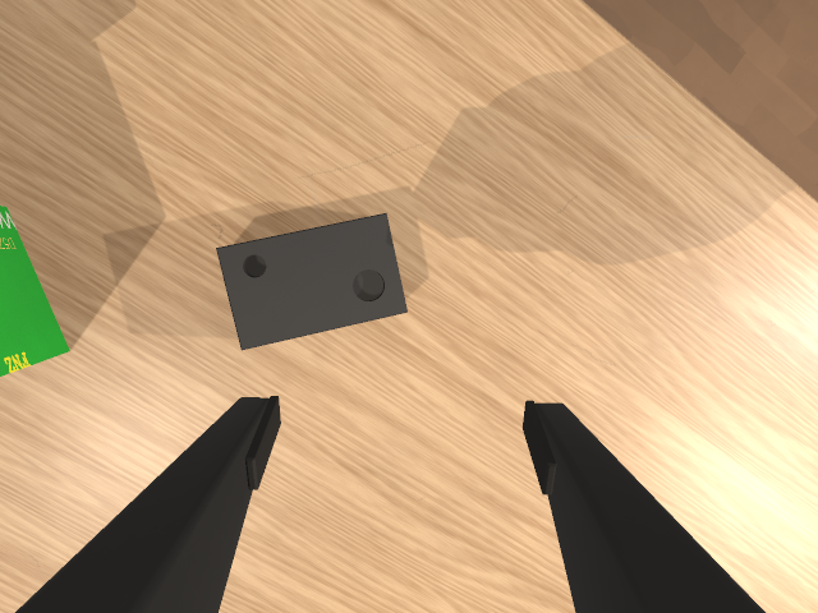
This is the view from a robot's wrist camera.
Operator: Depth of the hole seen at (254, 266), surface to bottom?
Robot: around 1.0 centimetres
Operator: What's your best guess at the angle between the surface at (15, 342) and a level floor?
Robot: around 90°
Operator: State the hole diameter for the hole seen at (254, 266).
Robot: around 0.9 centimetres
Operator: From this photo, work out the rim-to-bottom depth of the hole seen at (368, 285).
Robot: around 0.5 centimetres
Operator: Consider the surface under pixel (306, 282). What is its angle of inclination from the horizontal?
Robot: around 0°
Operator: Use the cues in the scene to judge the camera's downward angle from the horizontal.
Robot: around 80°
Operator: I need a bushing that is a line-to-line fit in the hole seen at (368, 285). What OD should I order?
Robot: around 1.3 centimetres
